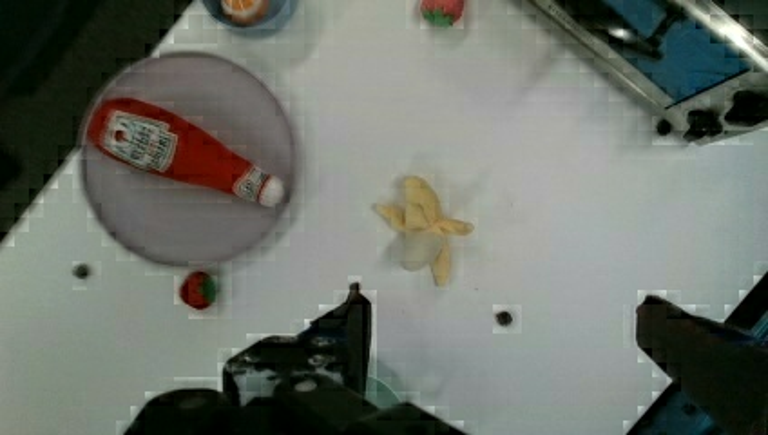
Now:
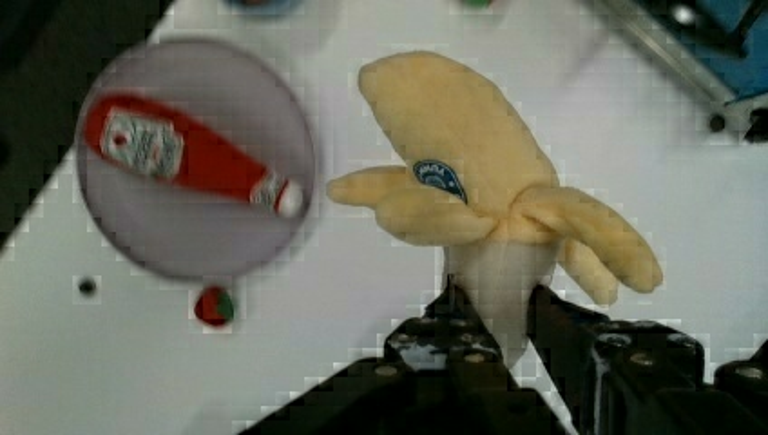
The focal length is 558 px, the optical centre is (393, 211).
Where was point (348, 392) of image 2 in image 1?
on the gripper
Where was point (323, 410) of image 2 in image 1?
on the gripper
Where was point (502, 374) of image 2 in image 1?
on the gripper
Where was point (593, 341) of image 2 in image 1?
on the gripper
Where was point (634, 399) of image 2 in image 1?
on the gripper
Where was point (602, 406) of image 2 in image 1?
on the gripper
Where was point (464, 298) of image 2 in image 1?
on the gripper
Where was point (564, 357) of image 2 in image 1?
on the gripper
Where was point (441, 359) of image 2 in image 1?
on the gripper
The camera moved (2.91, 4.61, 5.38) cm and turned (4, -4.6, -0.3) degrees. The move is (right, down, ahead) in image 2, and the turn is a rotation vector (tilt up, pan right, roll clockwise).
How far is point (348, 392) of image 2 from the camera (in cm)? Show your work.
Match in image 1: it moves with the camera, so can't triangulate
Estimated depth ~ 10.1 cm
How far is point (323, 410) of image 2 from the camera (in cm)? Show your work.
Match in image 1: it moves with the camera, so can't triangulate
Estimated depth ~ 9.5 cm
